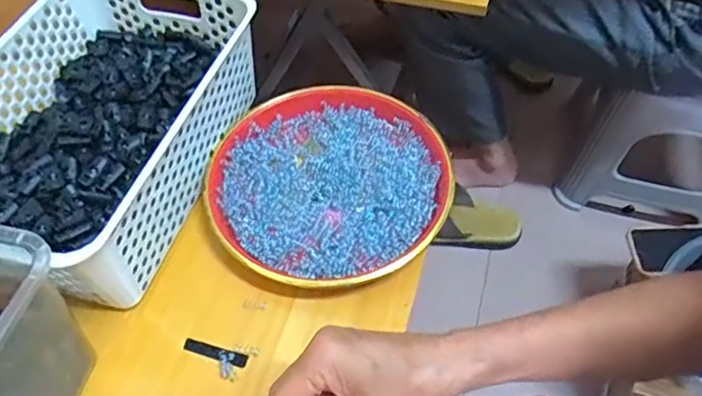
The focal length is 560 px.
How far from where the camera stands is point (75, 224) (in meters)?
0.45

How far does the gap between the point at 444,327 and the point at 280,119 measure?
0.67m

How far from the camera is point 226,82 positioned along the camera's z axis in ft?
1.69

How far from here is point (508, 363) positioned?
1.085 ft

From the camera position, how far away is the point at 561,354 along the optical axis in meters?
0.34

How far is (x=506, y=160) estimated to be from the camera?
3.527 ft

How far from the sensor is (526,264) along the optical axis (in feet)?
3.49

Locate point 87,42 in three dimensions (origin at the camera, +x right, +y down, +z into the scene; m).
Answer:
(-0.277, -0.164, 0.594)

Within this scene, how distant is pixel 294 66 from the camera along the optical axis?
1.08 m

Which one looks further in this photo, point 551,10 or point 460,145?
point 460,145

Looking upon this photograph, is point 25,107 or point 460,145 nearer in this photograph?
point 25,107

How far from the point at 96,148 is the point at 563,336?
399 mm

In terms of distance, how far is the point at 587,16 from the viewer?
30.11 inches

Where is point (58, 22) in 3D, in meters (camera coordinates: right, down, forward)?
(-0.290, -0.174, 0.559)

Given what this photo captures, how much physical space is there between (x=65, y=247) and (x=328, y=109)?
0.899 feet

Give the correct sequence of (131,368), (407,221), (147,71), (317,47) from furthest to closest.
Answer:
(317,47), (147,71), (407,221), (131,368)

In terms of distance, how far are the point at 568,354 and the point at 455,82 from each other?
646 mm

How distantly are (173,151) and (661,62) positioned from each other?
2.138 feet

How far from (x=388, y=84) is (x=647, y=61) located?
0.67 m

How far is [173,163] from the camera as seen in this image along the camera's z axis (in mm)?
462

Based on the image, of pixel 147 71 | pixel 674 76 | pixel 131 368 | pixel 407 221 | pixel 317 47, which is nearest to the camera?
pixel 131 368

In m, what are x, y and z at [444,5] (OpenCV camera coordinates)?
(0.116, -0.238, 0.697)

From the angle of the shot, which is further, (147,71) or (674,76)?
(674,76)
